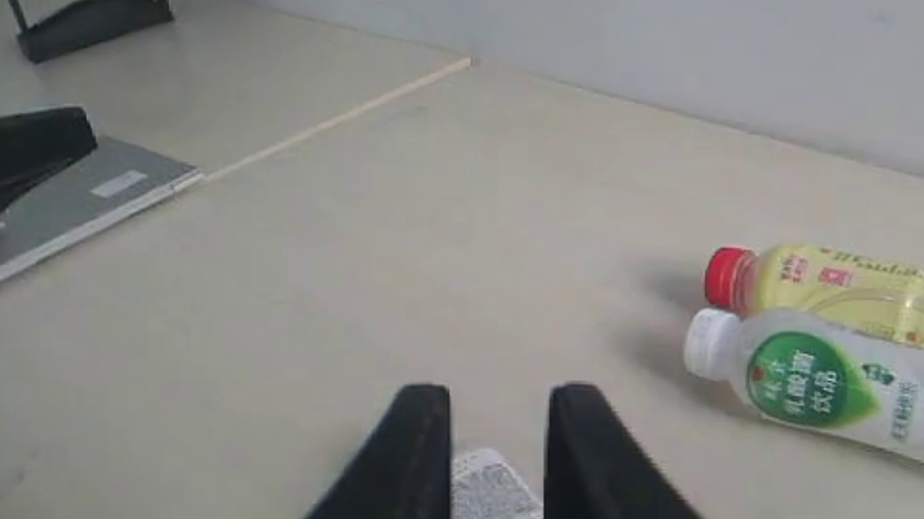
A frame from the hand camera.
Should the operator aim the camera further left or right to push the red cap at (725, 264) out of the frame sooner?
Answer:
left
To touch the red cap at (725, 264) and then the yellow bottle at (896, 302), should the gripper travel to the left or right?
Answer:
right
